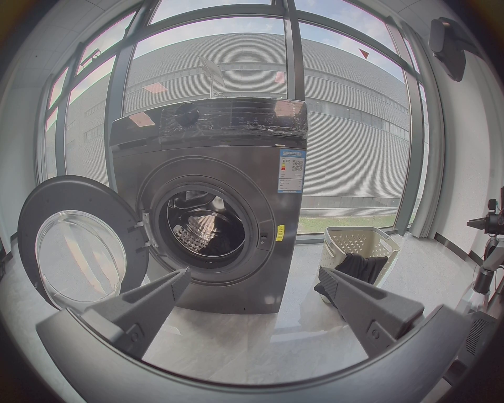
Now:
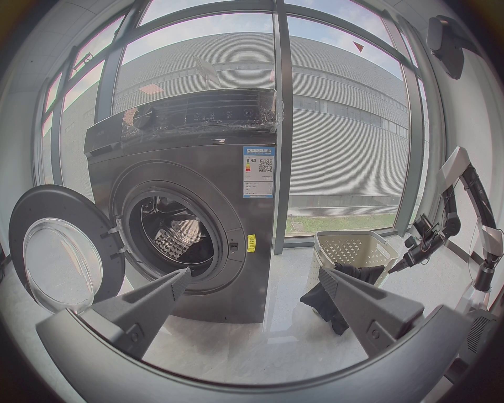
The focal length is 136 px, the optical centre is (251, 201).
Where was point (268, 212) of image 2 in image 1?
[296, 205]
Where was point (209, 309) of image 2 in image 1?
[230, 301]
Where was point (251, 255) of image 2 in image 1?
[278, 244]
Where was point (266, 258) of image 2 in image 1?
[290, 248]
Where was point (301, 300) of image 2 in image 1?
[315, 289]
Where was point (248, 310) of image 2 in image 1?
[266, 300]
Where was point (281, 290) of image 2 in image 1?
[292, 283]
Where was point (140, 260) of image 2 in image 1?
[165, 253]
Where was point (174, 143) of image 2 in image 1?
[218, 141]
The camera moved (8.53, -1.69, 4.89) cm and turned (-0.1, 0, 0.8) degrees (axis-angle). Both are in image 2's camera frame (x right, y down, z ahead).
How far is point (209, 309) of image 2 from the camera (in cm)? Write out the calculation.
In image 1: (230, 301)
Lens distortion: too large to triangulate
Estimated depth ≈ 44.3 cm
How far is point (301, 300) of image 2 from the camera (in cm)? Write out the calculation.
In image 1: (315, 289)
Lens distortion: too large to triangulate
Estimated depth ≈ 46.2 cm
